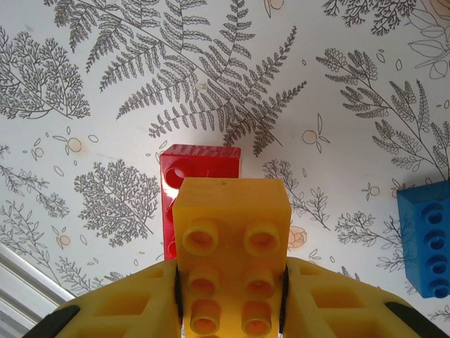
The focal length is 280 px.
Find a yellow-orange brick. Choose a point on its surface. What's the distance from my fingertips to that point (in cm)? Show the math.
Where the fingertips would meet: pixel (230, 273), depth ≈ 9.3 cm
Yellow-orange brick: pixel (232, 222), depth ≈ 7.6 cm
Ahead = object depth − fingertip depth = 7.6 − 9.3 = -1.7 cm
Right of the fingertips ≈ 0.0 cm
Down from the fingertips ≈ -2.1 cm
Straight-line distance = √(ahead² + right² + down²) = √((-1.7)² + 0.0² + (-2.1)²) = 2.7 cm
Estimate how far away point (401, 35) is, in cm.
13.9
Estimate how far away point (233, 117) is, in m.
0.159
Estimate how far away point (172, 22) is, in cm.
14.6
